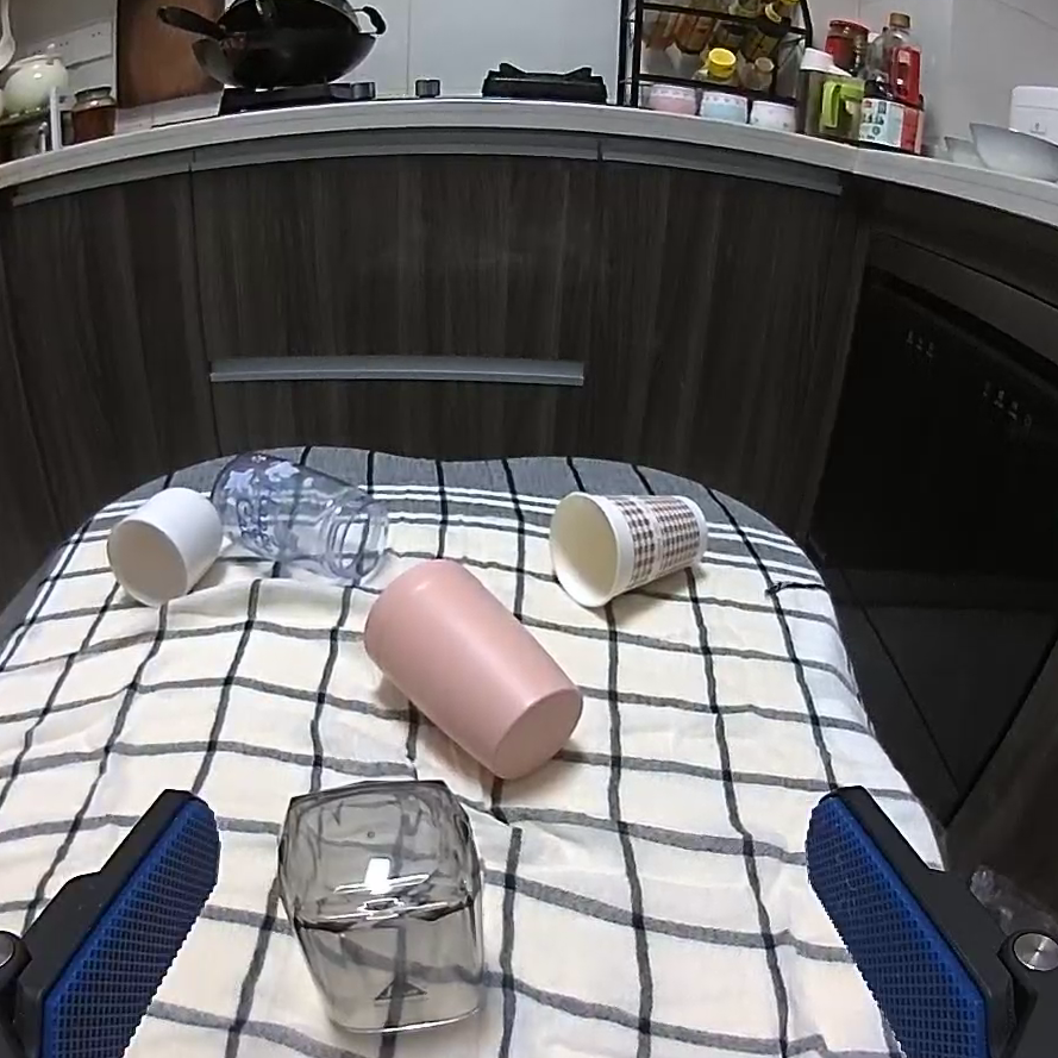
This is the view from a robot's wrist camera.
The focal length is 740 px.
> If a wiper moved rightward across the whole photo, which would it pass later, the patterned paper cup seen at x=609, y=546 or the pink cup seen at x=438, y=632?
the patterned paper cup
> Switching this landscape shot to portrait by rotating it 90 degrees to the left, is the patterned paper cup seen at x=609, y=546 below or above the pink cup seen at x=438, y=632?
above
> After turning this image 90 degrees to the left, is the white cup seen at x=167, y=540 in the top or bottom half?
bottom
